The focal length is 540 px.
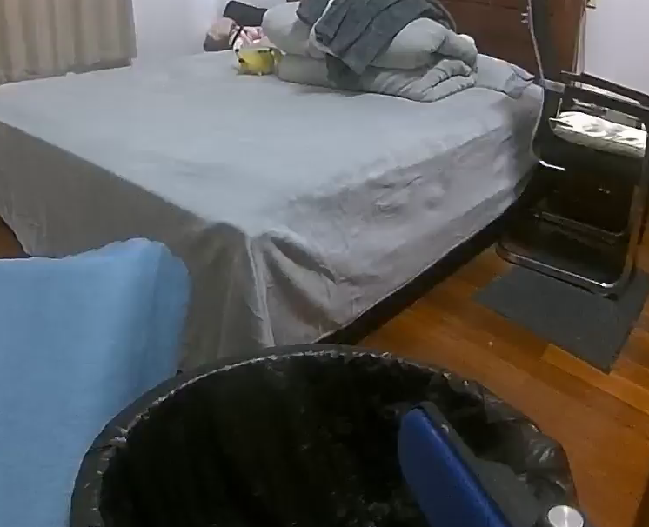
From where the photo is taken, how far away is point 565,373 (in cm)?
129.6

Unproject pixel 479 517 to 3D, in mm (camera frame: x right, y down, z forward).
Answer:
(30, 44, 85)

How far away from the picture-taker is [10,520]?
0.942 feet

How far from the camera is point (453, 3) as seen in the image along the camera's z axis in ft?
8.045

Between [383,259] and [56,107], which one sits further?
[56,107]

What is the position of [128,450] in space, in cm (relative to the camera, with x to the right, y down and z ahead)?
(-13.6, 13.6, 35.0)

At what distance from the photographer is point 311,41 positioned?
1814 mm

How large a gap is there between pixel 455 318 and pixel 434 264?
0.633ft

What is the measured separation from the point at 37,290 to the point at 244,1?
3298 mm

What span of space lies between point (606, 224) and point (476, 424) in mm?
1945

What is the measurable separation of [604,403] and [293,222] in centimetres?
92.3

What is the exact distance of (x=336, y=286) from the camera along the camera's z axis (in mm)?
1104

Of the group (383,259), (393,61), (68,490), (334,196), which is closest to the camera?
(68,490)

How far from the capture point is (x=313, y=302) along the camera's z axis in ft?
3.484

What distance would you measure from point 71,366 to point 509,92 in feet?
6.784

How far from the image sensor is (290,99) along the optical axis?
171.8 cm

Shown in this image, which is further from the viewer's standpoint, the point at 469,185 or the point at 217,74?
the point at 217,74

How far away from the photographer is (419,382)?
1.487ft

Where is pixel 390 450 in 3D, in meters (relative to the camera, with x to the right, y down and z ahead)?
(0.067, 0.169, 0.470)

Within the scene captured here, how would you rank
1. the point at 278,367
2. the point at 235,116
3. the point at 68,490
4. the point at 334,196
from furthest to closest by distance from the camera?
the point at 235,116
the point at 334,196
the point at 278,367
the point at 68,490

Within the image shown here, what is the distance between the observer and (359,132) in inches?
53.74

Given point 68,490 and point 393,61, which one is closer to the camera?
point 68,490

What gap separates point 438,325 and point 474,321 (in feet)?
0.387
